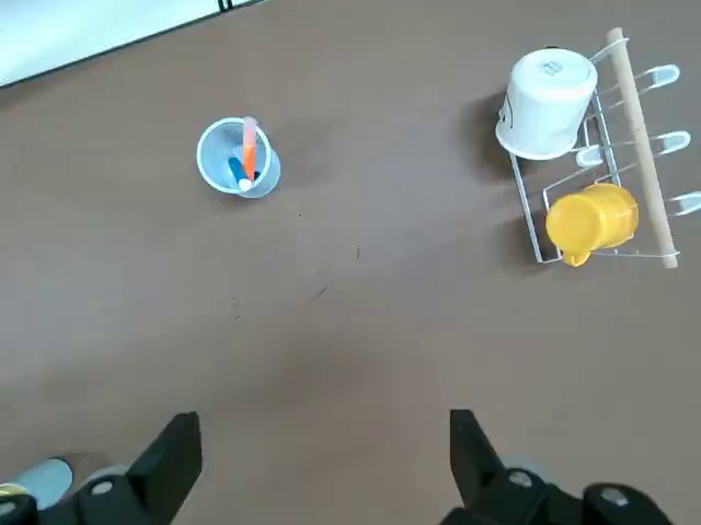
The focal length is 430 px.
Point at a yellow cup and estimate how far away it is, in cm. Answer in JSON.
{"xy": [597, 218], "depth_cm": 43.4}
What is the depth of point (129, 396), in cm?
63.4
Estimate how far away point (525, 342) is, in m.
0.608
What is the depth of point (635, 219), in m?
0.457
